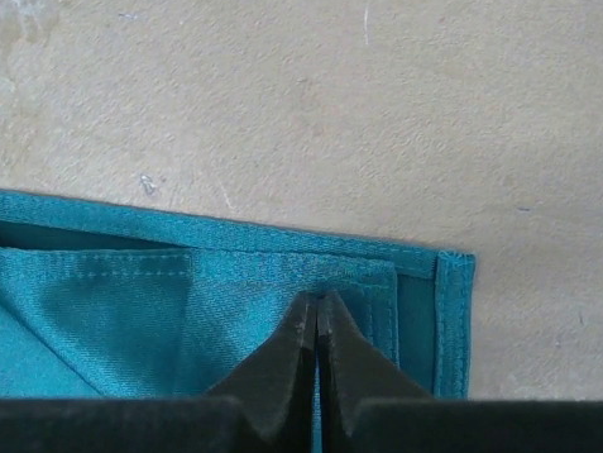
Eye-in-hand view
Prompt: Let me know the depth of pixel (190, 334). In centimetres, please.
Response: 16.0 centimetres.

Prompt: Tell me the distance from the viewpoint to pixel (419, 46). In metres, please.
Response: Roughly 0.141 metres from the viewpoint.

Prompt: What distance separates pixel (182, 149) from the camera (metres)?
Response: Approximately 0.154 metres.

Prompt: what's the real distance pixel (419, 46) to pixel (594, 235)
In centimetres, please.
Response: Best guess: 6.7 centimetres.

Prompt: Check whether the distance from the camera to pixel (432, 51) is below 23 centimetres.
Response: yes

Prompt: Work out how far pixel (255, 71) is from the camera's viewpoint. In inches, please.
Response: Depth: 5.8 inches.

